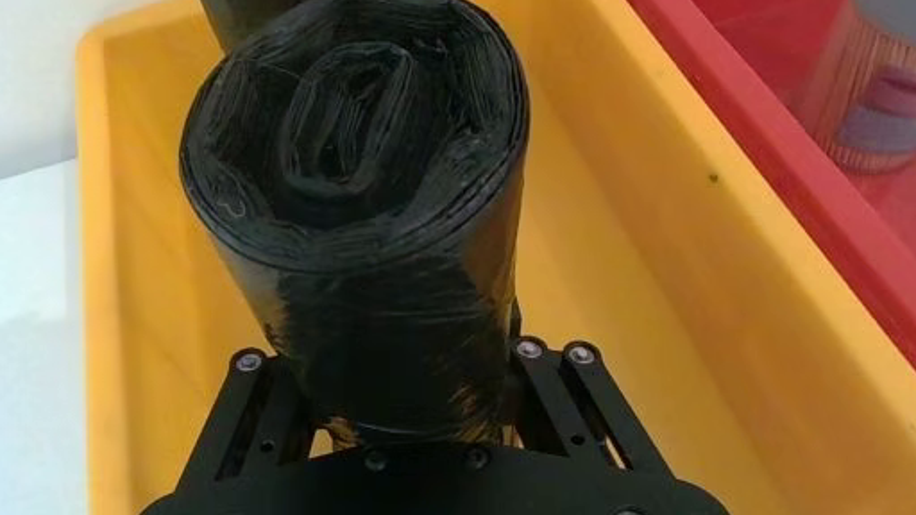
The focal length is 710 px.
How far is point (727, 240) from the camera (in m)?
0.187
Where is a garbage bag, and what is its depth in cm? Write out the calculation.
Pixel: (351, 151)
Opposite edges: (191, 200), (515, 227)
Size in the image = √((515 - 191)² + (227 - 200)²) = 325 px
Physical size ≈ 4.3 cm
Distance from the camera = focal length × physical size / size in the image = 710 × 4.3 / 325 = 9.4 cm
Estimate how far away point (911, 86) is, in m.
0.213
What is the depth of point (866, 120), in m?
0.231
